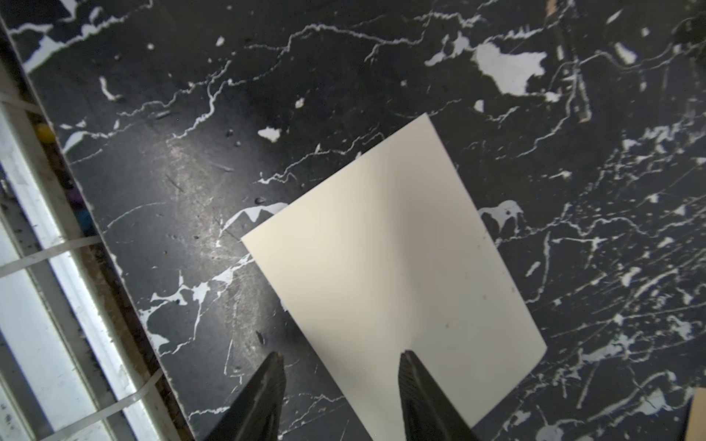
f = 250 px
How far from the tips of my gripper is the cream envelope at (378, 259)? 4.9 centimetres.
